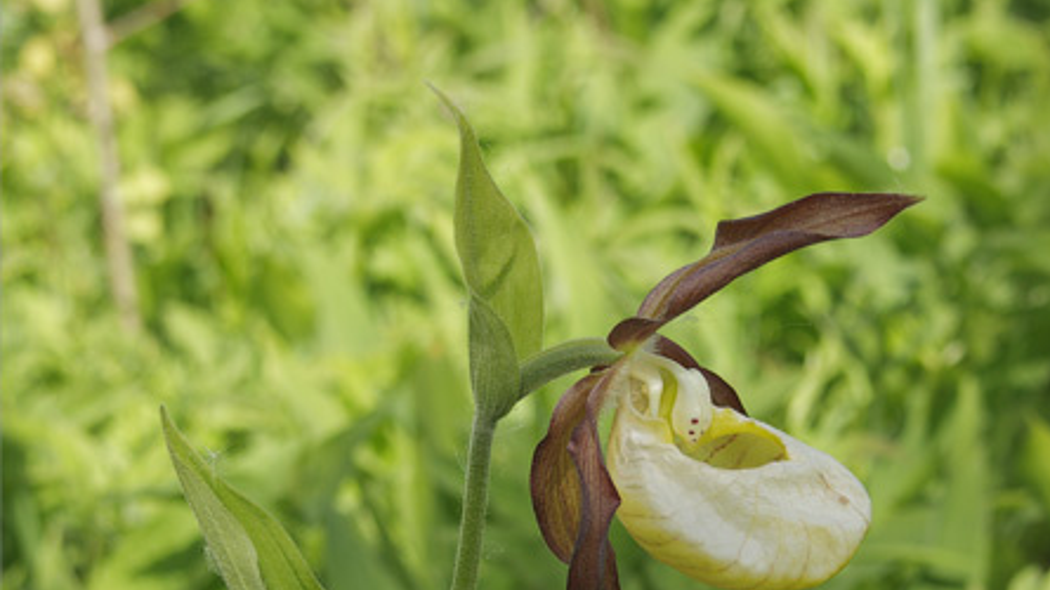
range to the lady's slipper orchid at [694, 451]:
11.4 in
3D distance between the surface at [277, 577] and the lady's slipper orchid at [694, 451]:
2.2 in
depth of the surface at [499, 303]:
11.0 in
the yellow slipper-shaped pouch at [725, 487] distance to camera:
10.8 in
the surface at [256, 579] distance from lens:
11.0 in
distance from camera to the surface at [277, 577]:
11.2 in
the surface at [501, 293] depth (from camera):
11.0 in
